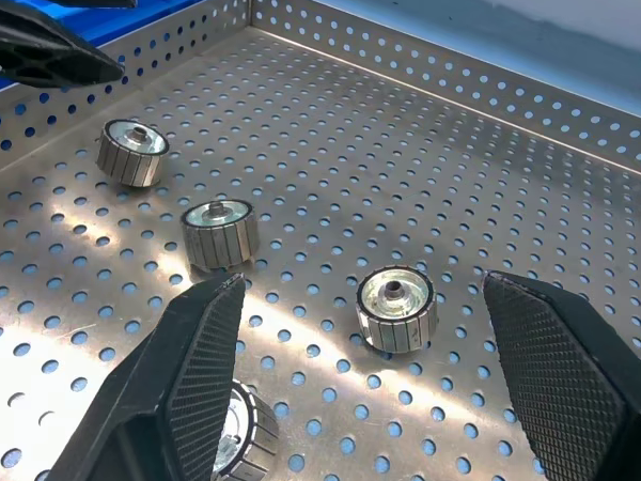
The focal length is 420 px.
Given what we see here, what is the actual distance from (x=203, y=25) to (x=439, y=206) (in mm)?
261

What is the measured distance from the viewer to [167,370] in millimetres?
62

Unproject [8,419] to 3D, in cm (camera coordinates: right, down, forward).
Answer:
(-12.5, 7.2, 16.5)

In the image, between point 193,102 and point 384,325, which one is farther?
point 193,102

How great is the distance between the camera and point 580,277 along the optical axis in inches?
11.24

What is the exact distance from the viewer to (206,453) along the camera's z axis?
0.07m

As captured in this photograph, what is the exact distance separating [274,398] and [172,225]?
11.8 centimetres

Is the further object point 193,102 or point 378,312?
point 193,102

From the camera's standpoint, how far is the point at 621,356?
6.5 cm

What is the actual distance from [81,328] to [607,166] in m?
0.43

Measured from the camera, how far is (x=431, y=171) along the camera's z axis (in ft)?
1.08

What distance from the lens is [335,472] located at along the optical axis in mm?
175

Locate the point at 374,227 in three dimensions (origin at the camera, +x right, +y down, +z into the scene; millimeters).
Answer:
(35, -9, 276)

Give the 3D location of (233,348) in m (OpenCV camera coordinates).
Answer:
(-0.019, 0.024, 0.091)

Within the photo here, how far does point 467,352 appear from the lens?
0.23 metres

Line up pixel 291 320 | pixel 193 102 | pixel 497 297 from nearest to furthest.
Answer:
pixel 497 297 → pixel 291 320 → pixel 193 102

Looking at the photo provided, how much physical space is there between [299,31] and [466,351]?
344mm

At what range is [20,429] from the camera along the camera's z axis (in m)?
0.16

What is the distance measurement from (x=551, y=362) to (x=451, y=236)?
0.710 feet

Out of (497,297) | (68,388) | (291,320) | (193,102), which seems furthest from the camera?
(193,102)

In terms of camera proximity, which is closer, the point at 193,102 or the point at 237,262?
the point at 237,262

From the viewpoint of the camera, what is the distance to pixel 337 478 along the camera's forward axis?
0.574ft

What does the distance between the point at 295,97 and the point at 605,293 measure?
0.28 meters
